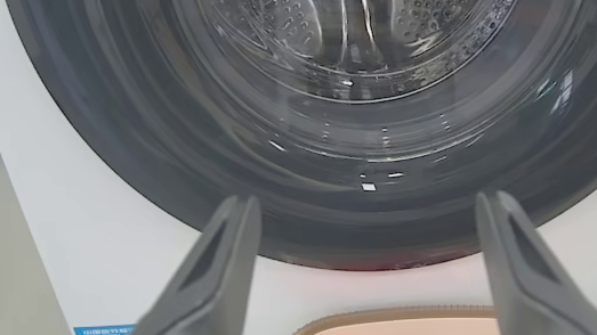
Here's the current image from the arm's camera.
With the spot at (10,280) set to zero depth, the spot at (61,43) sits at -41.7cm.
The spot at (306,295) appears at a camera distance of 55.5cm.
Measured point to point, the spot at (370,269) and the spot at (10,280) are 54.7cm apart.
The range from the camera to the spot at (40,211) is 50.1cm.
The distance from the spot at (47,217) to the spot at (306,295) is 24.4cm.
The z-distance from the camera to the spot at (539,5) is 42.2cm.
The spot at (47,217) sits 50.3cm from the camera.
